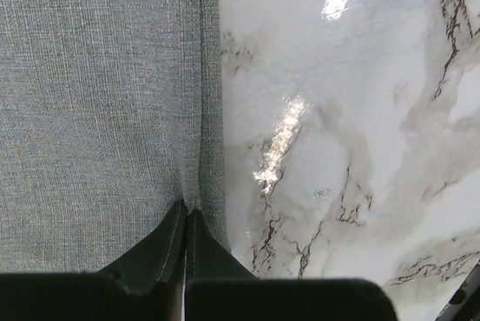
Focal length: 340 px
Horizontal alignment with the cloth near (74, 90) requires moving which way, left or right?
left
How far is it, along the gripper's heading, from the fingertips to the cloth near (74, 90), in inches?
1.0
